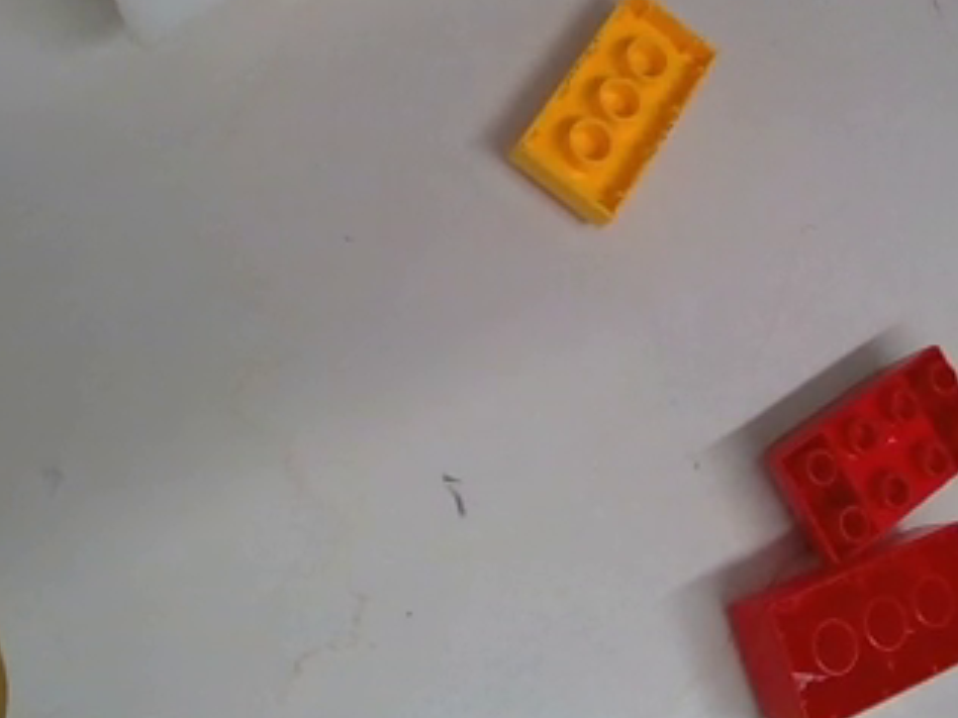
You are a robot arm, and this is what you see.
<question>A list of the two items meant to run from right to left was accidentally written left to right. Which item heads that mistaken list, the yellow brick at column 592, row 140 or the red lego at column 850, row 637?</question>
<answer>The yellow brick</answer>
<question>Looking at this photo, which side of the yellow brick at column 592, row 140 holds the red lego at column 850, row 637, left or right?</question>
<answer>Right</answer>
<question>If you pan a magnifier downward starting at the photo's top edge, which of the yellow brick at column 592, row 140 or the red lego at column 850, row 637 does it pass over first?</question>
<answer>The yellow brick</answer>
